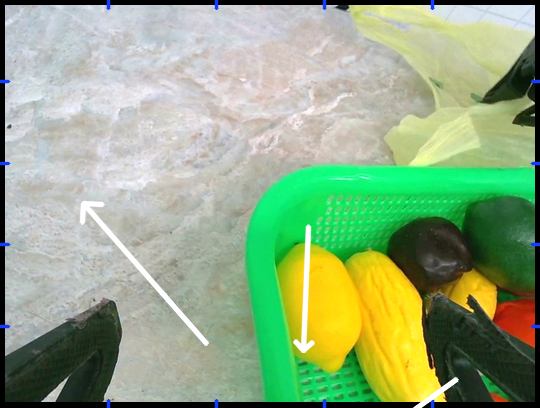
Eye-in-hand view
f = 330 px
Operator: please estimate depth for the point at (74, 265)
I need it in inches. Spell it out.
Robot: ten inches
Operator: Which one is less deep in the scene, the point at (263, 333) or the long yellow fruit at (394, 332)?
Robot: the point at (263, 333)
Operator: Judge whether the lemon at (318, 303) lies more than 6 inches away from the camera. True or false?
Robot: true
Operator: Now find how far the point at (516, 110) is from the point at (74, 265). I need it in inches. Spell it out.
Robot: eighteen inches
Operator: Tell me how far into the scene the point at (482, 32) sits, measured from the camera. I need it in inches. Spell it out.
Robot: seventeen inches
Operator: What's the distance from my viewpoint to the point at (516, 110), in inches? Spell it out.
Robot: fourteen inches
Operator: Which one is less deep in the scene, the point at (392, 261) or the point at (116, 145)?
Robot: the point at (392, 261)
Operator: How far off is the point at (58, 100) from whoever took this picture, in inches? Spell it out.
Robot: twelve inches
